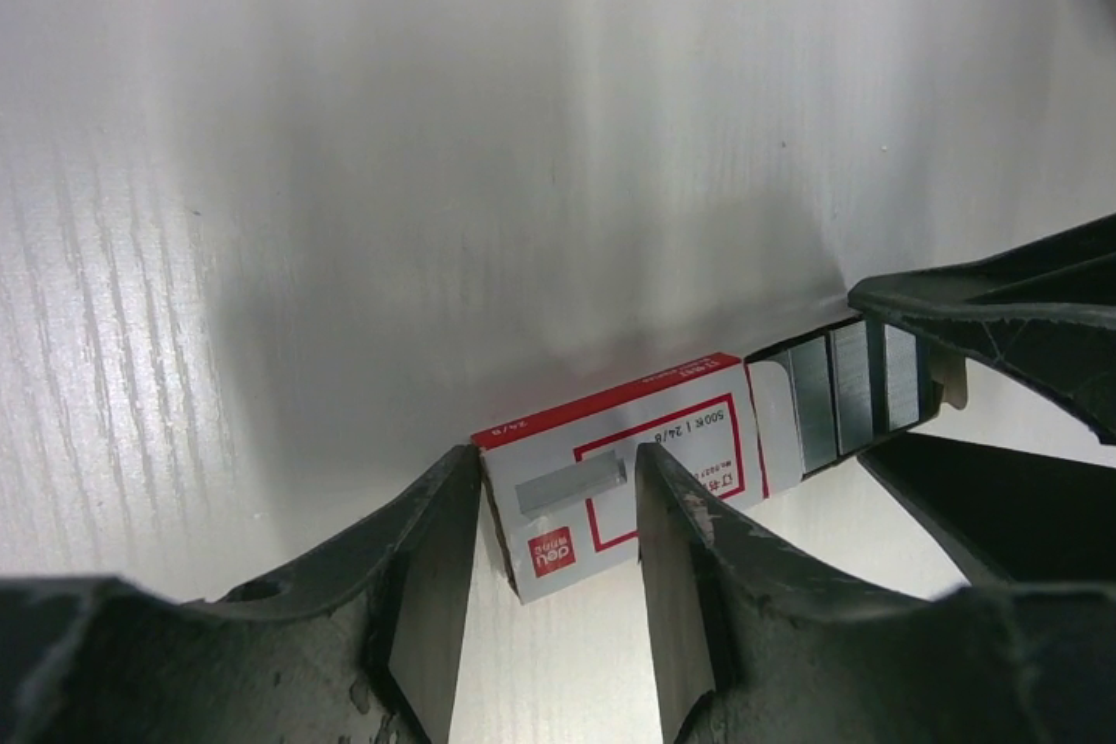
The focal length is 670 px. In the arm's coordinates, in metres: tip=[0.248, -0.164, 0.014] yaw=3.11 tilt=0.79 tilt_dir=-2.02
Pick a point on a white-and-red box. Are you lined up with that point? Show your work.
White-and-red box: pixel (559, 455)
Going straight down, the gripper lands at: (554, 457)
Gap right in the image ≈ 0.001 m
Gap up in the image ≈ 0.001 m
Image right, in the arm's axes = (cos(yaw), sin(yaw)) = (cos(3.11), sin(3.11)) = (-1.000, 0.032)
Image up, in the arm's axes = (-sin(yaw), cos(yaw)) = (-0.032, -1.000)
Move = gap right * image right + gap up * image up = 0.001 * (-1.000, 0.032) + 0.001 * (-0.032, -1.000) = (-0.001, -0.001) m
New position = tip + move = (0.248, -0.164) + (-0.001, -0.001) = (0.247, -0.165) m
Length of the move = sqrt((-0.001)^2 + (-0.001)^2) = 0.001 m
Lined up (within 0.02 m)? 0.001 < 0.02, so yes
